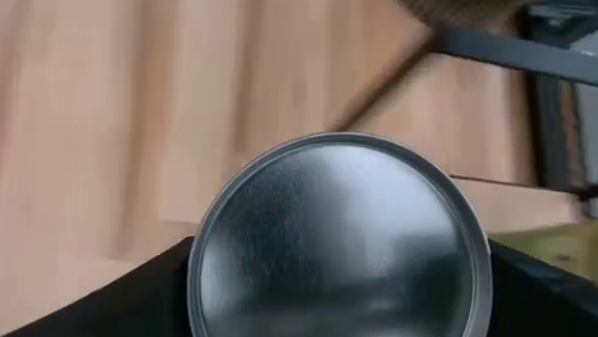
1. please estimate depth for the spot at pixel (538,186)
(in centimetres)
roughly 34.5 cm
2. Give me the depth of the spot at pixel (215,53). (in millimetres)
roughly 300 mm
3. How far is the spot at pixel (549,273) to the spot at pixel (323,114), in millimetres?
roughly 240 mm
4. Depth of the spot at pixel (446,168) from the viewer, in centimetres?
roughly 32.8 cm
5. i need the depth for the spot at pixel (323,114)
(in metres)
roughly 0.310 m
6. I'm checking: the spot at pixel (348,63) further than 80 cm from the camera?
no
